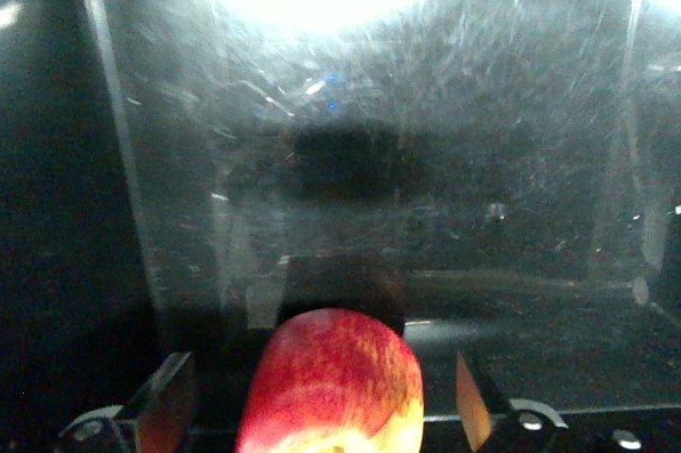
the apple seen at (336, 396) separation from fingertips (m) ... 0.020
